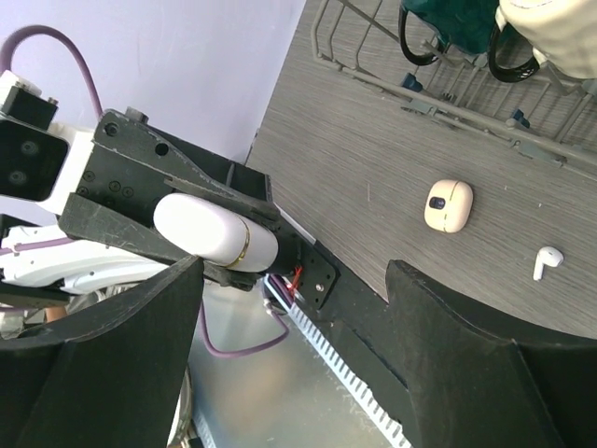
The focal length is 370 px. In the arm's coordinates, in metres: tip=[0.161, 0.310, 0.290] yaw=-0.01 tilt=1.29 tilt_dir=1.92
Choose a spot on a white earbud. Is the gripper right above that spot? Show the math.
White earbud: pixel (550, 257)
Where the gripper would land: (537, 293)
Gap right in the picture ≈ 0.018 m
Gap up in the picture ≈ 0.029 m
Picture right, in the arm's axes = (cos(yaw), sin(yaw)) = (cos(-0.01), sin(-0.01)) = (1.000, -0.010)
Picture up, in the arm's axes = (-sin(yaw), cos(yaw)) = (0.010, 1.000)
Move = gap right · picture right + gap up · picture up = 0.018 · (1.000, -0.010) + 0.029 · (0.010, 1.000) = (0.018, 0.029) m
Goal = tip + move = (0.161, 0.310) + (0.018, 0.029) = (0.179, 0.339) m
Distance to move = √(0.018² + 0.029²) = 0.034 m
Lined up (within 0.02 m)? 0.034 ≥ 0.02, so no
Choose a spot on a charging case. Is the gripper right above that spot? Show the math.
Charging case: pixel (449, 204)
Where the gripper would land: (537, 293)
Gap right in the picture ≈ -0.059 m
Gap up in the picture ≈ 0.088 m
Picture right, in the arm's axes = (cos(yaw), sin(yaw)) = (cos(-0.01), sin(-0.01)) = (1.000, -0.010)
Picture up, in the arm's axes = (-sin(yaw), cos(yaw)) = (0.010, 1.000)
Move = gap right · picture right + gap up · picture up = -0.059 · (1.000, -0.010) + 0.088 · (0.010, 1.000) = (-0.058, 0.089) m
Goal = tip + move = (0.161, 0.310) + (-0.058, 0.089) = (0.103, 0.399) m
Distance to move = √((-0.058)² + 0.089²) = 0.106 m
Lined up (within 0.02 m)? 0.106 ≥ 0.02, so no
